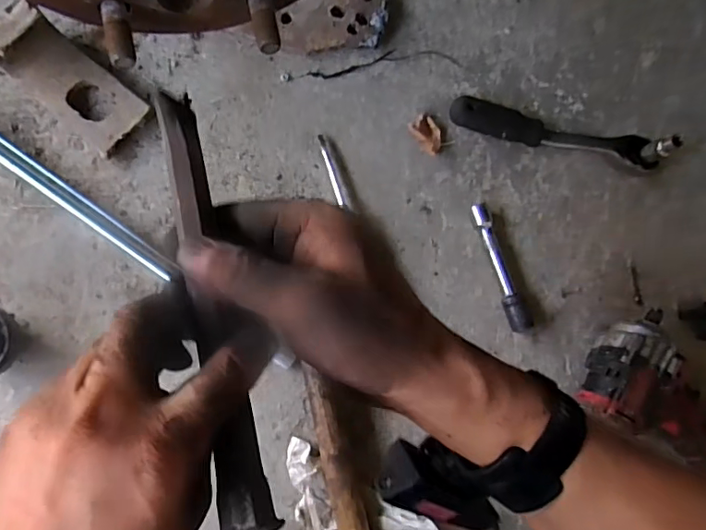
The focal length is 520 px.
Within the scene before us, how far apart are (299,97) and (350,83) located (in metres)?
0.061

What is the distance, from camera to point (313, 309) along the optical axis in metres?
0.203

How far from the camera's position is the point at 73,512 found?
157 millimetres

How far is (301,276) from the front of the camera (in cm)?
21.0

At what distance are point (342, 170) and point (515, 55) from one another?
0.830 feet

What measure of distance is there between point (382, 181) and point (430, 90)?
12.5cm

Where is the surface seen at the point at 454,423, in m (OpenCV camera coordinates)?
(0.046, 0.073, 0.236)

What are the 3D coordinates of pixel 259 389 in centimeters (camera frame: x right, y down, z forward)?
(-9.9, 13.2, 53.9)

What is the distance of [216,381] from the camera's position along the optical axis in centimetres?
18.7

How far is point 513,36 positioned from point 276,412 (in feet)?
1.696

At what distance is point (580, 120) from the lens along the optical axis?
24.97 inches

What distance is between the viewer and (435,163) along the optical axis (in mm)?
608

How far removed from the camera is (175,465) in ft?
0.550

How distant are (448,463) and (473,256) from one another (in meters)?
0.355

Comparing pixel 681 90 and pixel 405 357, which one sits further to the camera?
pixel 681 90

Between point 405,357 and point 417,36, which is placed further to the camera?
point 417,36

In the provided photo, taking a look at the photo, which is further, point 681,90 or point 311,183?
point 681,90

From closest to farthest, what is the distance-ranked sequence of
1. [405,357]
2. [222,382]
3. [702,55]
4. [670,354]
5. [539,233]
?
[222,382]
[405,357]
[670,354]
[539,233]
[702,55]

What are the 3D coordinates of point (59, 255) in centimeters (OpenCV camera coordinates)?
(-31.0, -1.0, 53.2)

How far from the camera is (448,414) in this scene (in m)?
0.231

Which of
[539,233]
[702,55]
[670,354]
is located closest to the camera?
[670,354]

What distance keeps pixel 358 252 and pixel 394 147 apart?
0.403m

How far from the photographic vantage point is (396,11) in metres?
0.632
